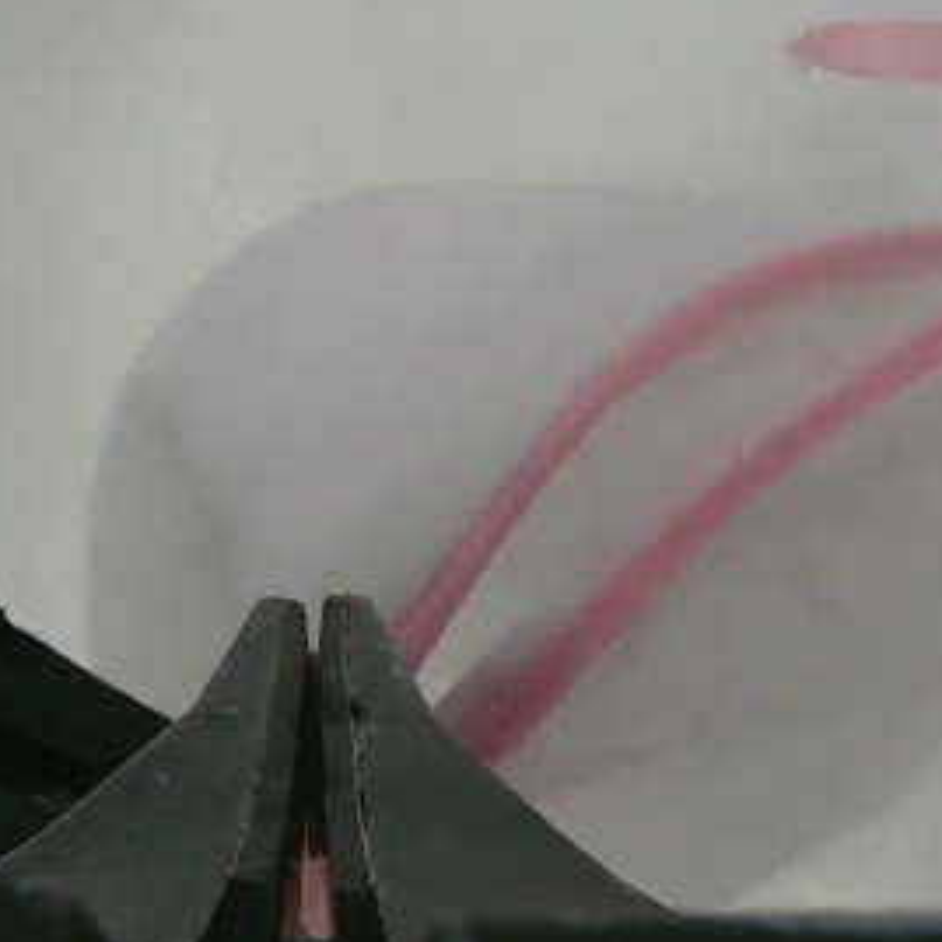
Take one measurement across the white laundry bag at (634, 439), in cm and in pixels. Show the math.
Real span ≈ 20.9 cm
Endpoints: (427, 187), (912, 776)
Span in pixels = √((912 − 427)² + (776 − 187)²) = 763 px
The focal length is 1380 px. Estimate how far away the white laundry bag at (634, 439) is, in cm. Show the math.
Distance from the camera = focal length × real span ÷ span in pixels = 1380 × 20.9 ÷ 763 = 37.8 cm
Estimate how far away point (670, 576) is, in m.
0.342
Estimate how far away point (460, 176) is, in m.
0.406
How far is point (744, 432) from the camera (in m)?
0.343
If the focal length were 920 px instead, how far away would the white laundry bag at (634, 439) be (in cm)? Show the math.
Distance from the camera = focal length × real span ÷ span in pixels = 920 × 20.9 ÷ 763 = 25.2 cm
